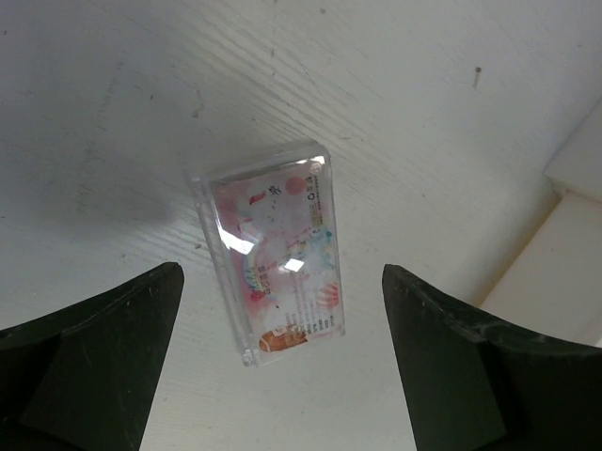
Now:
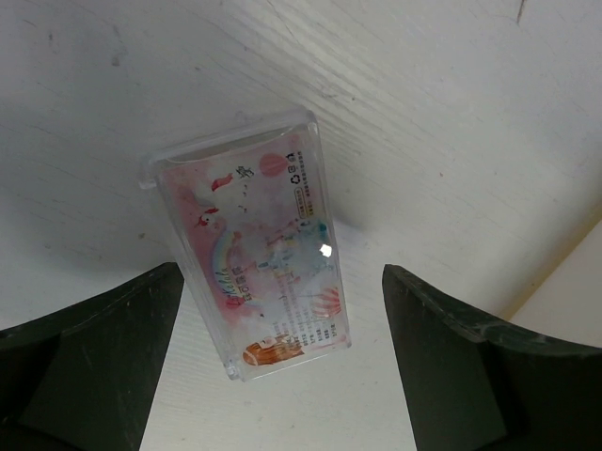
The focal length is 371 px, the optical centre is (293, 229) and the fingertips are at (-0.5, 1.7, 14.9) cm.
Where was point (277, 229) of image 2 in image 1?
[294, 235]
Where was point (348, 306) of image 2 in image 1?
[344, 299]
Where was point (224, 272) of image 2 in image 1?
[251, 269]
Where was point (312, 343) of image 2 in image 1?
[315, 331]
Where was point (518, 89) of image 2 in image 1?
[477, 133]
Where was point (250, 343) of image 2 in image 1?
[266, 331]
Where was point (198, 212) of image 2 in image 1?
[238, 221]
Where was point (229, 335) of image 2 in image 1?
[250, 325]
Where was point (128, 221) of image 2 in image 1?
[186, 231]
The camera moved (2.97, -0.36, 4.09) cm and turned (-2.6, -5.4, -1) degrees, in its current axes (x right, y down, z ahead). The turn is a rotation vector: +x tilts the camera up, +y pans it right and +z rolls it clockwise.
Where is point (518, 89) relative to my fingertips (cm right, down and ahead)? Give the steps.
Same point in image 1: (477, 133)
Lens distortion: small
With the camera's turn undone = (477, 133) rotated by (2.6, 5.4, 1) degrees = (528, 113)
Parallax in y = 113 − 89 = 24 px
Pixels from centre = 113 − 229 = -116 px
Depth = (focal length × move down − pixels from centre × move ahead) ÷ parallax = (371 × (-0.36) − (-116) × 4.09) ÷ 24 = (-133.56 − (-474.44)) ÷ 24 = 340.88 ÷ 24 = 14.2 cm
Right of the camera = (x − centre x) × depth ÷ focal length = (518 − 293) × 14.2 ÷ 371 = 8.6 cm
Down from the camera = (y − centre y) × depth ÷ focal length = (89 − 229) × 14.2 ÷ 371 = -5.4 cm
From the fingertips = (right, down, depth) − fingertips = (8.6, -5.4, 14.2) − (-0.5, 1.7, 14.9) = (9.1, -7.1, -0.7) cm
If I closed now, would that point be between the fingertips? no
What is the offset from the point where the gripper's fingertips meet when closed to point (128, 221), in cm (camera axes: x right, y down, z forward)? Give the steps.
Same point in image 1: (186, 231)
Lens distortion: small
With the camera's turn undone = (186, 231) rotated by (2.6, 5.4, 1) degrees = (223, 213)
Parallax in x = 223 − 128 = 95 px
Pixels from centre = 223 − 293 = -70 px
Depth = (focal length × move right − pixels from centre × move ahead) ÷ parallax = (371 × 2.97 − (-70) × 4.09) ÷ 95 = (1101.87 − (-286.3)) ÷ 95 = 1388.17 ÷ 95 = 14.6 cm
Right of the camera = (x − centre x) × depth ÷ focal length = (128 − 293) × 14.6 ÷ 371 = -6.5 cm
Down from the camera = (y − centre y) × depth ÷ focal length = (221 − 229) × 14.6 ÷ 371 = -0.3 cm
From the fingertips = (right, down, depth) − fingertips = (-6.5, -0.3, 14.6) − (-0.5, 1.7, 14.9) = (-6.0, -2.0, -0.3) cm
If I closed now, would that point be between the fingertips? no
